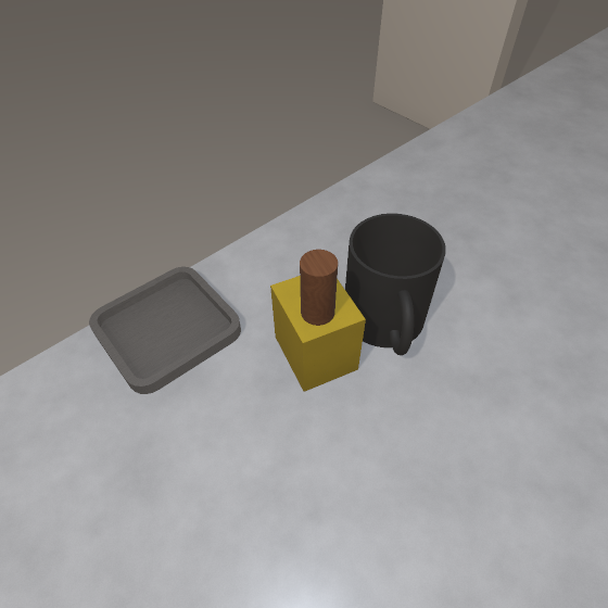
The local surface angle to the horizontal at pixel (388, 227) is 90 deg.
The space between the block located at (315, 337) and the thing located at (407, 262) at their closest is 14 mm.
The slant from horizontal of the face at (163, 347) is 0 deg.
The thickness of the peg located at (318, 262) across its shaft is 29 mm.
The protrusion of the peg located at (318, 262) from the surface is 59 mm.
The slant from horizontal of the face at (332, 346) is 90 deg.
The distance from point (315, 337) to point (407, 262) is 157 mm.
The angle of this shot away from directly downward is 40 deg.
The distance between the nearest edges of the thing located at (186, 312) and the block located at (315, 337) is 36 mm.
